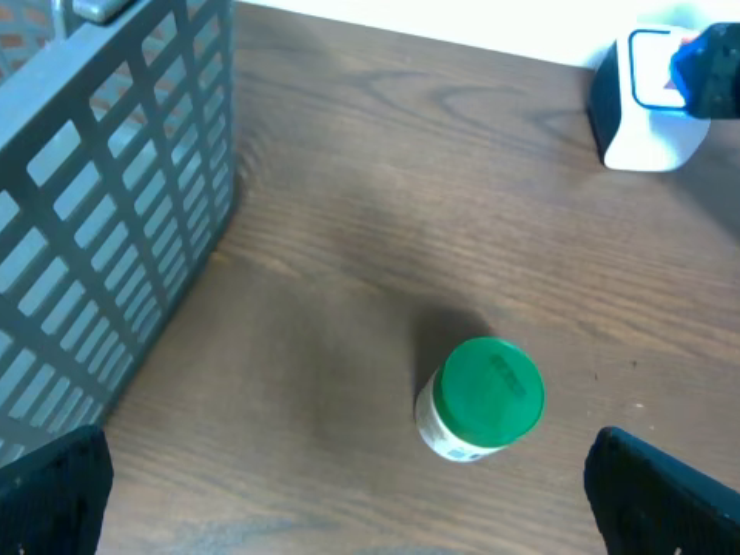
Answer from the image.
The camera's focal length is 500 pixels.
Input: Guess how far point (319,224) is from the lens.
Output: 456 mm.
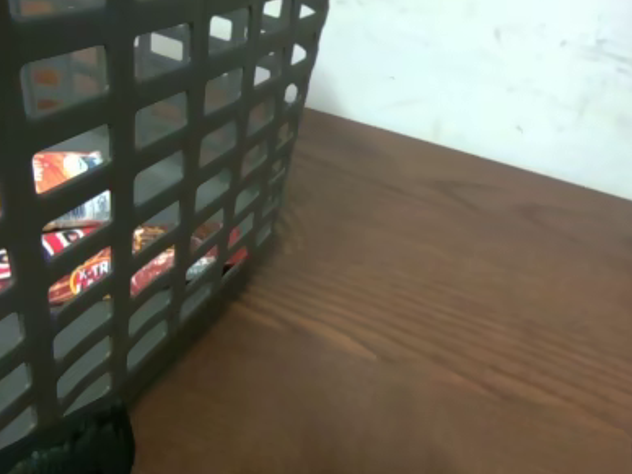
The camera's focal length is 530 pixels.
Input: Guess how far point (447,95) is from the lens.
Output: 570 mm.
